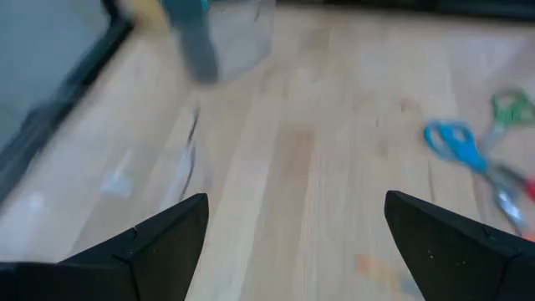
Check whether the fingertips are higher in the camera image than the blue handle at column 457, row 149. no
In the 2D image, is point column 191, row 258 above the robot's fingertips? no
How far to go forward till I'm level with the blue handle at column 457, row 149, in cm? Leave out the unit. 21.3
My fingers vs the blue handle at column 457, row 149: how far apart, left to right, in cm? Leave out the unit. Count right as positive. 21.7
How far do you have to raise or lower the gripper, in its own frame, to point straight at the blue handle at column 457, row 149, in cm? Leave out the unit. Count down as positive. 5.1
